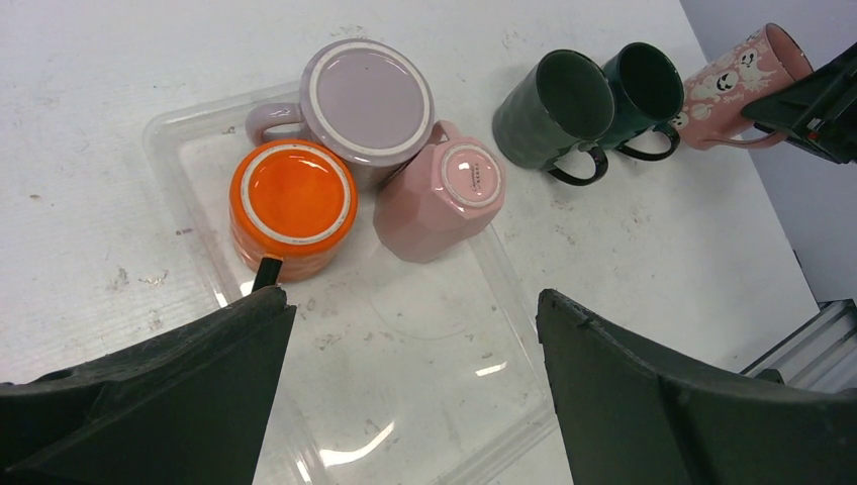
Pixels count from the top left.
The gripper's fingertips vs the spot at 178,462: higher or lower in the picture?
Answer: higher
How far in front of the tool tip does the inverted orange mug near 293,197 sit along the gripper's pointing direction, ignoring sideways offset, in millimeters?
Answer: 125 millimeters
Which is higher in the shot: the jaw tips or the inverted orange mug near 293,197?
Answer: the inverted orange mug near 293,197
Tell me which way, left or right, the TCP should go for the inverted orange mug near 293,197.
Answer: left
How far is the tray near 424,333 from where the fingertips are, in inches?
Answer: 9.7 inches
